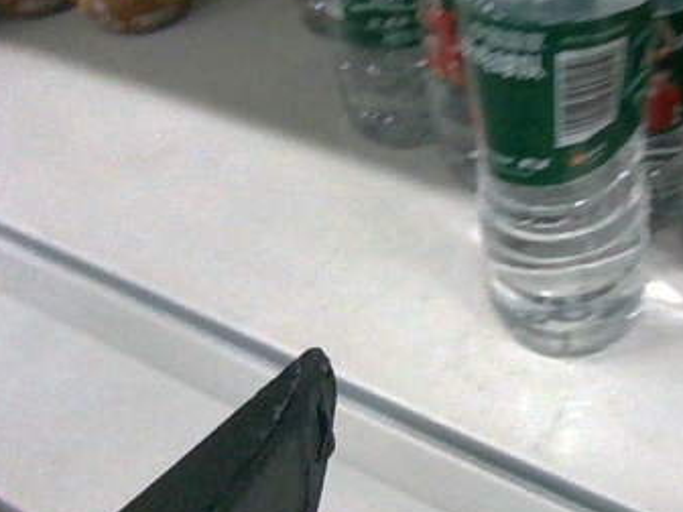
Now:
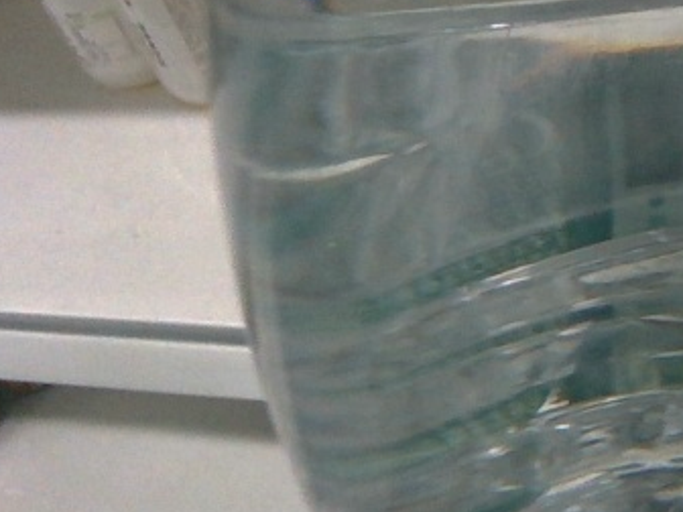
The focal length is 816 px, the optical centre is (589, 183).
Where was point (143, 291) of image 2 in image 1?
out of view
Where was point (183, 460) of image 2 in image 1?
[168, 128]
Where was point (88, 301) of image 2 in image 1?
out of view
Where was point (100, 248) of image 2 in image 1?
out of view
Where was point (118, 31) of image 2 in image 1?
out of view
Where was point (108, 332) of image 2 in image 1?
out of view
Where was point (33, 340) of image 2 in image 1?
out of view
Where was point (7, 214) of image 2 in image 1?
out of view
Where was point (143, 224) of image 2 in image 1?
out of view
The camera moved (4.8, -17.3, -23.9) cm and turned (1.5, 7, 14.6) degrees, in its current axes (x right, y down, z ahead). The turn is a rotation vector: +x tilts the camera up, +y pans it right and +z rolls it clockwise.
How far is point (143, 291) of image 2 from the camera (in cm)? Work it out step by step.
In image 1: out of view, so can't triangulate
Estimated depth ≈ 35.3 cm
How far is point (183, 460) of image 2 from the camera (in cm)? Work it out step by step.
In image 1: (168, 128)
Lens distortion: small
With the camera's turn undone = (168, 128) rotated by (-1.5, -7, -14.6) degrees = (36, 275)
Parallax in y = 275 - 460 = -185 px
Pixels from centre = 275 - 183 = 92 px
Depth = (focal length · move down - pixels from centre · move ahead) / parallax = (816 · (-17.3) - 92 · (-23.9)) / (-185) = (-14116.8 - (-2198.8)) / (-185) = -11918 / (-185) = 64.4 cm
